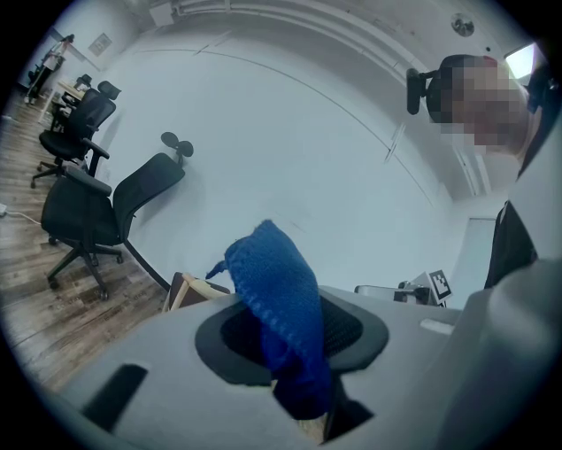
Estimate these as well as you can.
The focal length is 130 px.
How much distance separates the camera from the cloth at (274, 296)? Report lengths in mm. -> Approximately 68 millimetres.
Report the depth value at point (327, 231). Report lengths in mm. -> Maybe 918 millimetres.
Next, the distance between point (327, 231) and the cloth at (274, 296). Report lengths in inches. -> It's about 36 inches.
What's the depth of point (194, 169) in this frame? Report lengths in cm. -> Close to 85 centimetres.
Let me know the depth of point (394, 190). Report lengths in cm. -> About 93 centimetres.
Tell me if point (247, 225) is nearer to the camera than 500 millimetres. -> no
